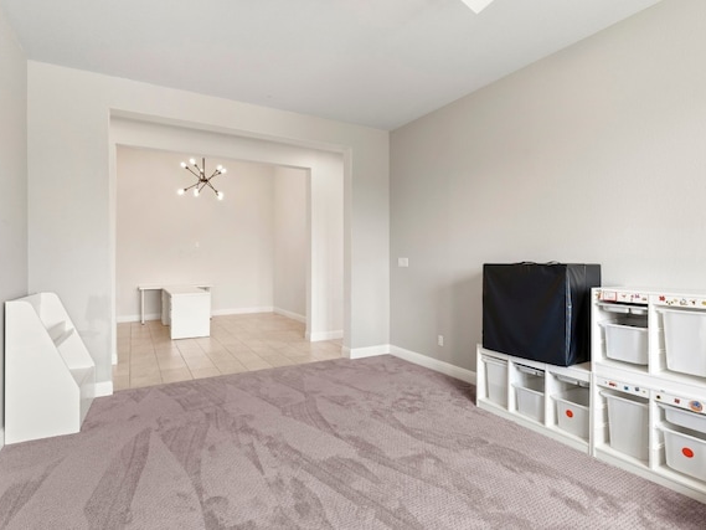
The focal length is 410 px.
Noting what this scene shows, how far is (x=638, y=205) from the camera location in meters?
2.54

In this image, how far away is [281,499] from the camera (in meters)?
1.97

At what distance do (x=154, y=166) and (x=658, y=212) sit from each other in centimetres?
792

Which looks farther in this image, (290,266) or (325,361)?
(290,266)

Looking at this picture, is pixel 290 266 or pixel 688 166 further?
pixel 290 266

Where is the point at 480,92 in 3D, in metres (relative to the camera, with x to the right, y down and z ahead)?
(1.16, -1.57, 3.68)

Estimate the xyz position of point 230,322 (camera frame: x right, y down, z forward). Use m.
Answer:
(-2.27, 1.06, 7.54)

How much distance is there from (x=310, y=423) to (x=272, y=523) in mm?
1072

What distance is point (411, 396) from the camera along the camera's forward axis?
11.2ft

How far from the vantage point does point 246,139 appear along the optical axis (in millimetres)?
5117

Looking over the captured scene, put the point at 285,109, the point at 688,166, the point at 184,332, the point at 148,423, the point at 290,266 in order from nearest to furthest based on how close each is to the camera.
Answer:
the point at 688,166 → the point at 148,423 → the point at 285,109 → the point at 184,332 → the point at 290,266

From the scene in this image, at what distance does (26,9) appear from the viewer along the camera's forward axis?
2570mm

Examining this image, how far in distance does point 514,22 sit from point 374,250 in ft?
9.12

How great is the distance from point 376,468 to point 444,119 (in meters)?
3.30

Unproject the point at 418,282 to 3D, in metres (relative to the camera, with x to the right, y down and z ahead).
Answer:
(0.73, 0.19, 4.49)

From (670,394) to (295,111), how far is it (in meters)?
3.91

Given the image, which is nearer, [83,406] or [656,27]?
[656,27]

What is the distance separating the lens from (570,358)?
8.28ft

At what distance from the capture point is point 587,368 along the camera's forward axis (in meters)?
2.51

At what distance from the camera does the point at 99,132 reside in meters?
3.46

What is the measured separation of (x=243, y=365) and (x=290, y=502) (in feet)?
8.84

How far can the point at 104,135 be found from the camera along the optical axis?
3.49 meters

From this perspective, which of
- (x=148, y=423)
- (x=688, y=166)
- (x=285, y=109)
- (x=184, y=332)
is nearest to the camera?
(x=688, y=166)
